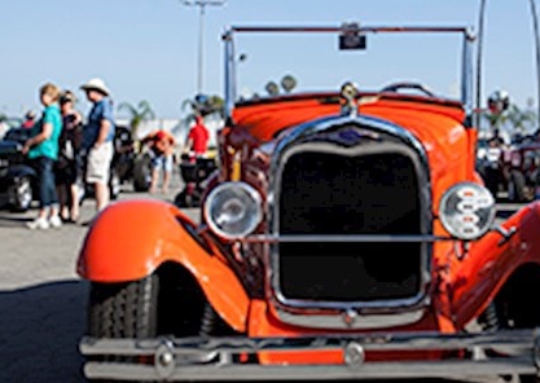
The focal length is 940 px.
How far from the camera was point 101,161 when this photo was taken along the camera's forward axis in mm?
11265

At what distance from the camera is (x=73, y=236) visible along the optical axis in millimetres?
11217

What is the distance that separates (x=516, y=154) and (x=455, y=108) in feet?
47.4

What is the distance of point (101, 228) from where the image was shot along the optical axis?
13.0ft

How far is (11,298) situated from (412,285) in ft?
13.1

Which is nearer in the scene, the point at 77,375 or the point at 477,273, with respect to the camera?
the point at 477,273

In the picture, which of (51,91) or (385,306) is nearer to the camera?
(385,306)

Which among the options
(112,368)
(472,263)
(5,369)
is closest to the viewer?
(112,368)

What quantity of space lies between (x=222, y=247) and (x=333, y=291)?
0.59m

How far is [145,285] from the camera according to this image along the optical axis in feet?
12.5

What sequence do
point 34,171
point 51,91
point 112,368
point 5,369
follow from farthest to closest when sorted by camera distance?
point 34,171 → point 51,91 → point 5,369 → point 112,368

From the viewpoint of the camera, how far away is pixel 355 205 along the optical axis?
13.2 feet

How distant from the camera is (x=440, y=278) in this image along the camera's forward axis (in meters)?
4.10

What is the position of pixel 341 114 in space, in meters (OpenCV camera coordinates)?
(0.32, -0.34, 4.15)

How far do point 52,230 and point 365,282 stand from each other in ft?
27.3

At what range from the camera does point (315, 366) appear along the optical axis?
11.1ft

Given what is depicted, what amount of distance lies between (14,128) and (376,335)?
13871mm

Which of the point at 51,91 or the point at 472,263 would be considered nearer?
the point at 472,263

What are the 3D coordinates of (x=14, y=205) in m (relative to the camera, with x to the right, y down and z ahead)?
(-3.69, 0.19, 13.98)

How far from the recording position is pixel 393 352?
11.5ft

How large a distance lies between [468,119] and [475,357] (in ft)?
6.00

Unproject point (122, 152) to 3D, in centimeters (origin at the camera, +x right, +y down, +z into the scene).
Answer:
(-285, -77, 1848)

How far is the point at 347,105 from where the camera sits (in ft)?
13.9
